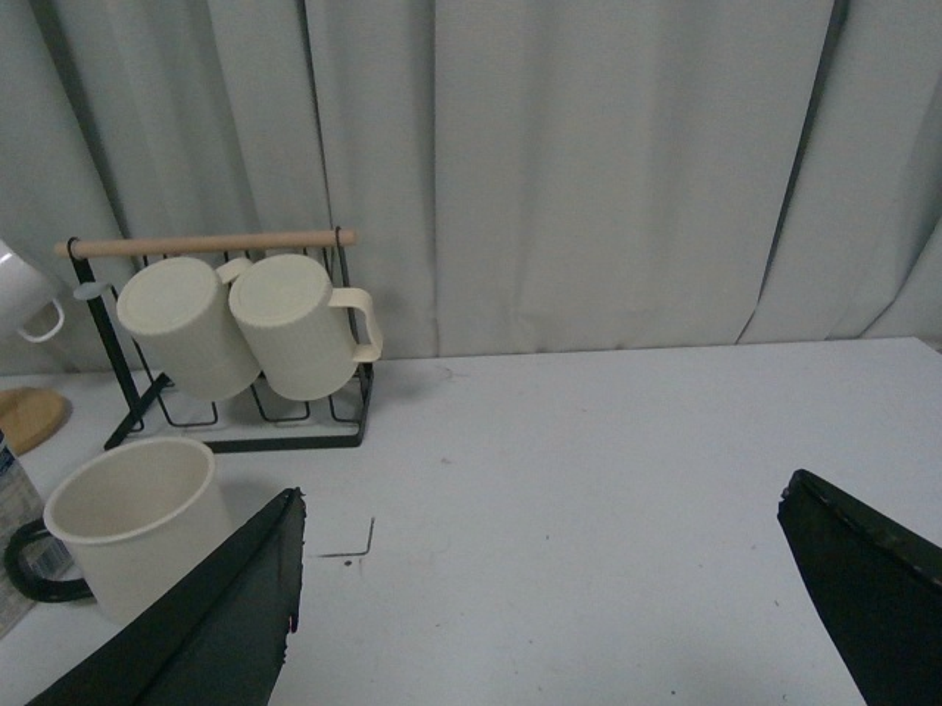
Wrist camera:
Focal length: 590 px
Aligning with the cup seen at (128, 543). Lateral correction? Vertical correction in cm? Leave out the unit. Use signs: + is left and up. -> [20.3, -18.5]
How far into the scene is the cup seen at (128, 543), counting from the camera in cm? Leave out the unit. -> 32.9
